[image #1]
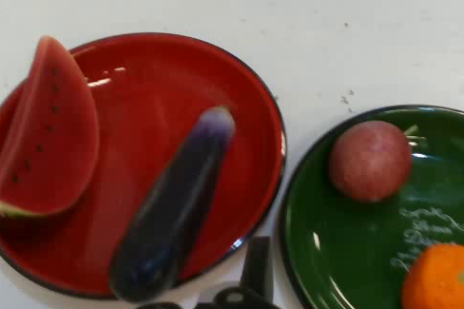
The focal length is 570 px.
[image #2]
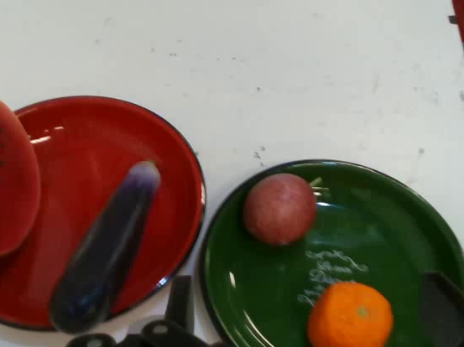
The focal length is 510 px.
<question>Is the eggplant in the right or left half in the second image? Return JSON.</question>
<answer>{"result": "left"}</answer>
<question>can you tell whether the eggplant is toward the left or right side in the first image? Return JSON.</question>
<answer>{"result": "left"}</answer>
